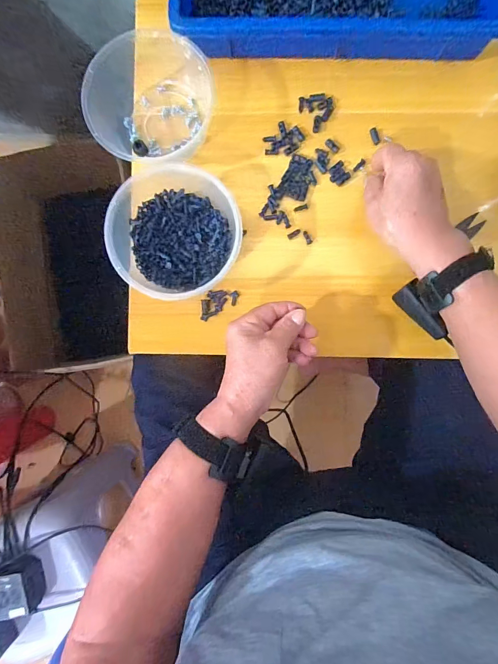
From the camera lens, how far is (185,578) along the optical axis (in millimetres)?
281

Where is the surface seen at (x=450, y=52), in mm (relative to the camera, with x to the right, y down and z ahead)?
(224, -309, 384)

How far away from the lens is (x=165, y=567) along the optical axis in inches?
10.82

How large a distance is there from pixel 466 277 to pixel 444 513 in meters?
0.259

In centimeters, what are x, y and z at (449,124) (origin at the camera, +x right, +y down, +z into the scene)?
(23.0, -23.6, 39.3)

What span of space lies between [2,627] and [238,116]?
0.952 m

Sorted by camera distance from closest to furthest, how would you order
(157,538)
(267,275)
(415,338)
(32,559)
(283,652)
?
1. (283,652)
2. (157,538)
3. (415,338)
4. (267,275)
5. (32,559)

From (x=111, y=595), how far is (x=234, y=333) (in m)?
0.235

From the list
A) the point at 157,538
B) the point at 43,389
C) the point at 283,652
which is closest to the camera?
the point at 283,652

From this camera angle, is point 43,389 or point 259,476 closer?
point 259,476

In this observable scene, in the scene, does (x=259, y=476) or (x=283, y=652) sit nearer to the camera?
(x=283, y=652)

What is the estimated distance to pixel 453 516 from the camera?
1.182 feet

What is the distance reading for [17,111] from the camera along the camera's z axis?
92.8 cm

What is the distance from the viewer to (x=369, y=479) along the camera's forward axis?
43.1cm

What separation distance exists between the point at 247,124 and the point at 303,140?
2.81 inches

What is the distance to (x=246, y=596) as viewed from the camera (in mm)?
269

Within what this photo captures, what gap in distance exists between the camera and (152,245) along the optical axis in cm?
40.8

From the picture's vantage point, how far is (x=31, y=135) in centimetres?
98.2

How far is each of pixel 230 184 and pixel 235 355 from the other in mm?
218

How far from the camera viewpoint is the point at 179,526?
285 millimetres

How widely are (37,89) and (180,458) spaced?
1071mm

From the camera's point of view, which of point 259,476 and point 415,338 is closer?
point 415,338

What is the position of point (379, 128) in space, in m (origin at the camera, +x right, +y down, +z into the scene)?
(0.155, -0.240, 0.410)
